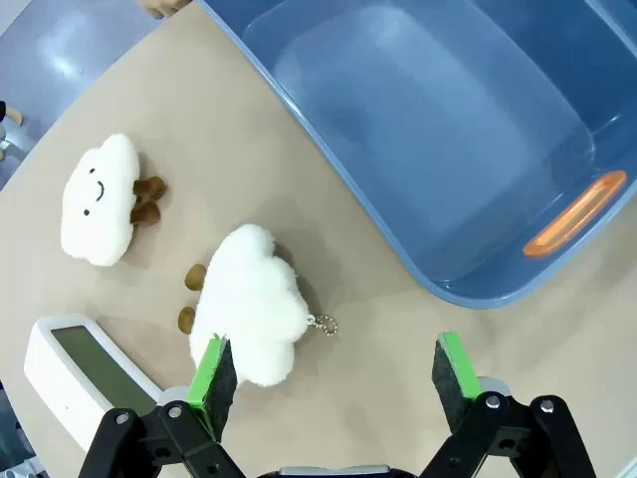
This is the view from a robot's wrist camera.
Query: What is the distance between the camera and the spot at x=192, y=71, in inches?
Result: 11 inches
Query: which is nearer, the spot at x=443, y=190 or the spot at x=46, y=223
Result: The spot at x=443, y=190
Query: Distance of the spot at x=360, y=109 from the lens, in inches?
Result: 10 inches
Query: Which is closest to the camera between the spot at x=564, y=155 and the spot at x=154, y=199?
Result: The spot at x=564, y=155
